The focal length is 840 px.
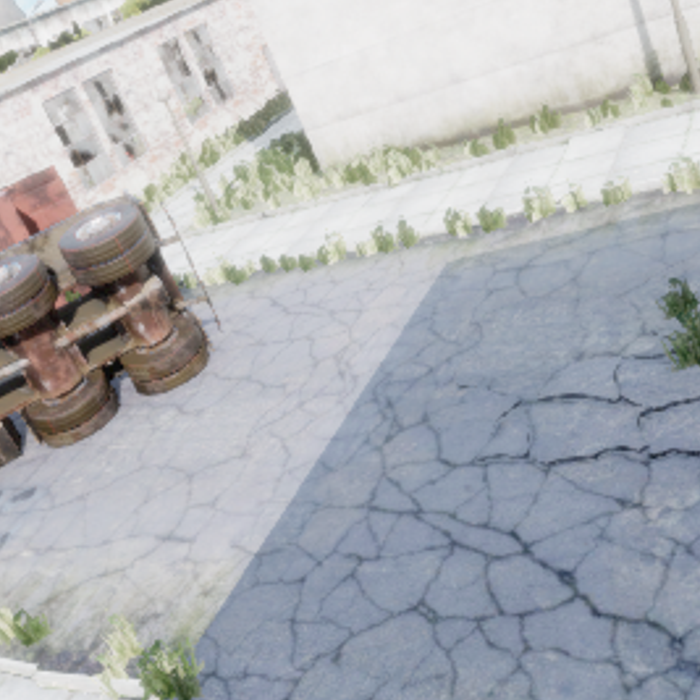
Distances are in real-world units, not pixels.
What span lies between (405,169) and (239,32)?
20.2 metres

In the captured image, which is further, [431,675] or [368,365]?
[368,365]

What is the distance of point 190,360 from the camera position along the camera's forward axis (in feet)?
41.0

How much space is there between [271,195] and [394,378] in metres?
10.2

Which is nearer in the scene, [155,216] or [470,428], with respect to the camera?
[470,428]

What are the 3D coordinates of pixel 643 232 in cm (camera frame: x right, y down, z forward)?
(368, -158, 1118)

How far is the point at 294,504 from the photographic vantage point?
8774 millimetres

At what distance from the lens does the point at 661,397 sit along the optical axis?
26.3 feet

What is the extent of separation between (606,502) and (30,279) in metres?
7.70

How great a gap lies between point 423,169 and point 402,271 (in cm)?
446

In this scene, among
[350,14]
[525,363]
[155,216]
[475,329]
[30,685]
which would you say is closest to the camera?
[30,685]

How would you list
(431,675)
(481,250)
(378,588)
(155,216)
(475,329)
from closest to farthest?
(431,675) → (378,588) → (475,329) → (481,250) → (155,216)

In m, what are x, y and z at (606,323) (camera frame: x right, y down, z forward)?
(2.73, -0.35, 9.57)

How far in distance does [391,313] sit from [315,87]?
876 cm

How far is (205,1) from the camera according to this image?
3209 cm

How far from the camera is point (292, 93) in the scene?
1895cm

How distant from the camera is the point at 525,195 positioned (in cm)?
1393

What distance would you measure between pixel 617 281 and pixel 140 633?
659 cm

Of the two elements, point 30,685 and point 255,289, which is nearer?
point 30,685

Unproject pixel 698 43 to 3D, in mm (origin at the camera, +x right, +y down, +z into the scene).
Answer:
(6112, -5555, 15362)

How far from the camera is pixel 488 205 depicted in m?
14.2

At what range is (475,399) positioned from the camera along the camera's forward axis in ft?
30.0

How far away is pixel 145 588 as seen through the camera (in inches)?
333
